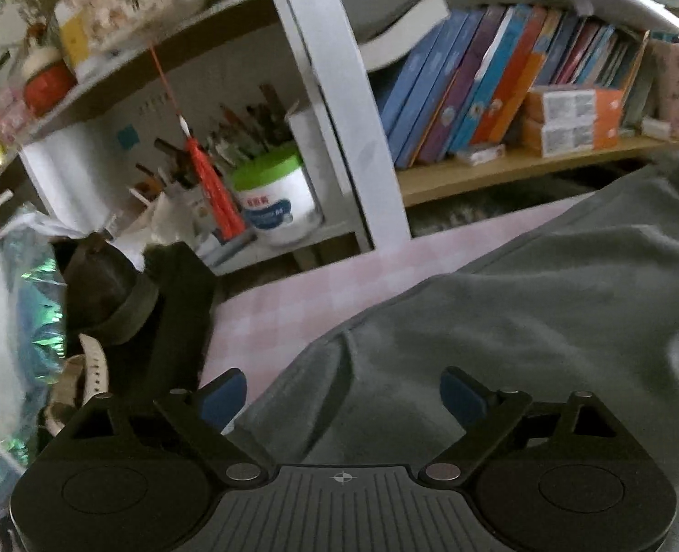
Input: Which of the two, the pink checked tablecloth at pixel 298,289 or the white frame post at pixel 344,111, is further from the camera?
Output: pink checked tablecloth
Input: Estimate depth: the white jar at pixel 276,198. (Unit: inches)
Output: 14.7
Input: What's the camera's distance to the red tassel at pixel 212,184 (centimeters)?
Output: 32.4
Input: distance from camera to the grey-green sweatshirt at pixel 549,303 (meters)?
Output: 0.208
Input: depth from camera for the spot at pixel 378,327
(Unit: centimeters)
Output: 23.8
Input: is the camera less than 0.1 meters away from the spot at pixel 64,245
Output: No.
